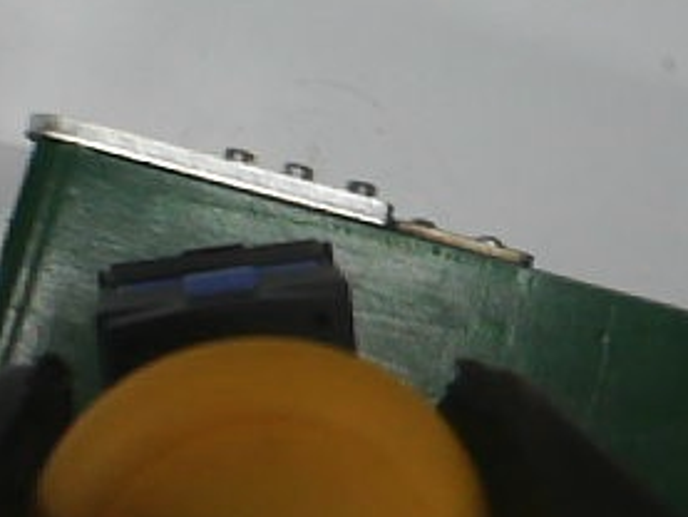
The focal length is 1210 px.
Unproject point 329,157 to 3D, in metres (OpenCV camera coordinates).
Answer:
(-0.004, -0.028, 0.332)

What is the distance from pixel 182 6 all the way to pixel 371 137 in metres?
0.06

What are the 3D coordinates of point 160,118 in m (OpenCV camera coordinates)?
(-0.050, -0.038, 0.326)

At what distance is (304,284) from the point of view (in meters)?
0.14

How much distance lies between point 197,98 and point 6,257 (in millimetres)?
91

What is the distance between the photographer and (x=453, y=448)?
109mm

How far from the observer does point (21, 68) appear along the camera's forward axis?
32.1cm

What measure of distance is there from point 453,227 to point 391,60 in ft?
0.16

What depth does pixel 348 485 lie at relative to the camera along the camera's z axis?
10.2cm

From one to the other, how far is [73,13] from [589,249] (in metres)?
0.16

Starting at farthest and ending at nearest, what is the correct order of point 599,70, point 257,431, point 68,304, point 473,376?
point 599,70, point 68,304, point 473,376, point 257,431

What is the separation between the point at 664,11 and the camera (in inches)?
13.85

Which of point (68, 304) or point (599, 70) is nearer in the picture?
point (68, 304)

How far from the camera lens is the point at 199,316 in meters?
0.13

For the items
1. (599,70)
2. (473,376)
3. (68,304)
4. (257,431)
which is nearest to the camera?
(257,431)

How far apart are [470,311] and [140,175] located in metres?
0.08

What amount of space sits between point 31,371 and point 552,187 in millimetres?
239

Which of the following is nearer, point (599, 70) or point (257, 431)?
point (257, 431)

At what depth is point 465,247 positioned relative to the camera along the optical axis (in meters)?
0.27

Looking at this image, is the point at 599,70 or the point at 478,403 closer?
the point at 478,403

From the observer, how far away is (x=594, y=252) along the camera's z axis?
1.121 ft

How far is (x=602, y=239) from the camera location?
342mm

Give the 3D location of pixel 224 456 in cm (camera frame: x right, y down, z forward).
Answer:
(-1.0, 1.6, 10.1)
